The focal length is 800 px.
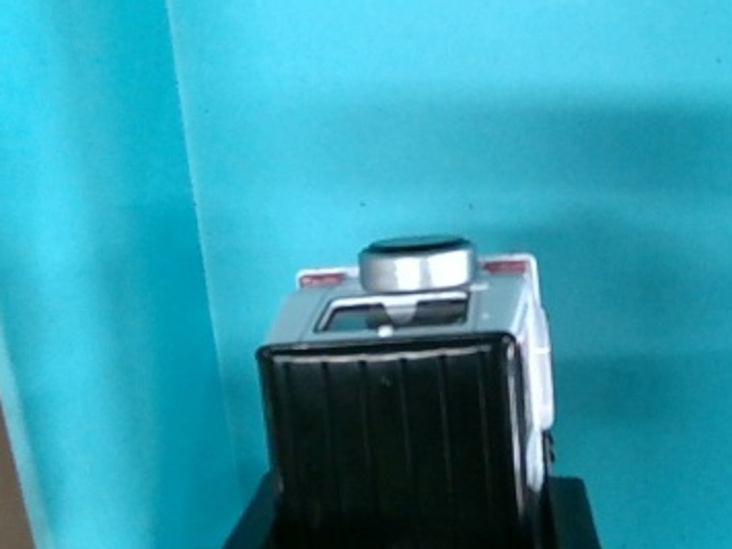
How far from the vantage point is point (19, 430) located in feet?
0.689

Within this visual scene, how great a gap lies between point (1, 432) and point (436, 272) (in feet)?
0.814

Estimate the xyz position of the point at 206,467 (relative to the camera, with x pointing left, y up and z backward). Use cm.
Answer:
(5.5, -6.8, -29.7)

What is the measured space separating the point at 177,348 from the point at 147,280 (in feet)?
0.097

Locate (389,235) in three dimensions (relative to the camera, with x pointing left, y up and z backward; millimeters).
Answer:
(-9, 14, -275)

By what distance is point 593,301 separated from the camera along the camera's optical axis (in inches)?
10.63

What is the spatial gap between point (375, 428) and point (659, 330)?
17.0 cm

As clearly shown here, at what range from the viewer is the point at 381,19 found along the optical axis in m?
0.252

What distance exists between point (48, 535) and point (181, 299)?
0.277 feet

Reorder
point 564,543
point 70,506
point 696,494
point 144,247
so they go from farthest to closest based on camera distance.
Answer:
point 696,494
point 144,247
point 70,506
point 564,543

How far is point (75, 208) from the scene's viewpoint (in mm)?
224

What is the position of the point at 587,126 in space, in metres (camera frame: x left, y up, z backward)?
(-0.072, 0.048, -0.251)

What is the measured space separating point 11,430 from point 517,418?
5.44 inches

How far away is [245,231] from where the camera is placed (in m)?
0.284

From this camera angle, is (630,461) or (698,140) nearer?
(698,140)

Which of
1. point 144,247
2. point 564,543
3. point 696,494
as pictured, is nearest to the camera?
point 564,543

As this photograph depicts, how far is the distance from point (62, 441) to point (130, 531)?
0.149 feet

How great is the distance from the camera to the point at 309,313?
145 millimetres

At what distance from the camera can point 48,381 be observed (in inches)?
8.54

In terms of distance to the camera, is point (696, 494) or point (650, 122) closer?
point (650, 122)

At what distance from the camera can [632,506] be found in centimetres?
29.3

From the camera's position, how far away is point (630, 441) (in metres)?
0.284

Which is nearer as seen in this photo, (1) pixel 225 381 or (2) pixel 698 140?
(2) pixel 698 140
